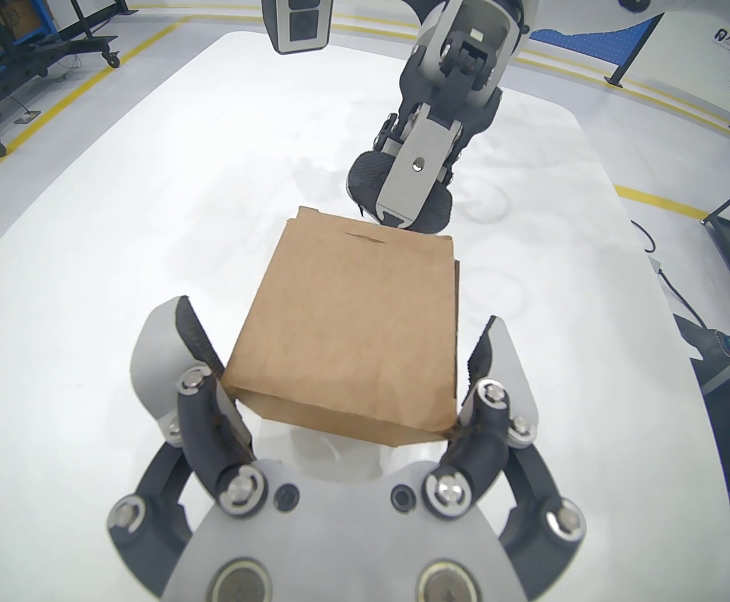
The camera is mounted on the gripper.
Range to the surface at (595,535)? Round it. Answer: 6 inches
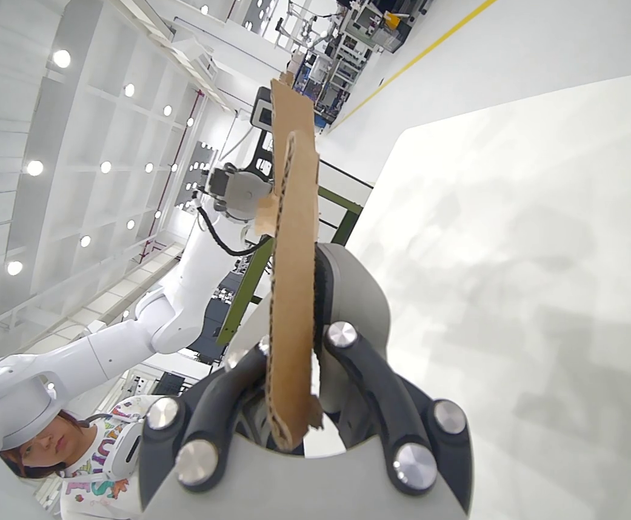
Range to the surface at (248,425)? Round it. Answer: 3 inches
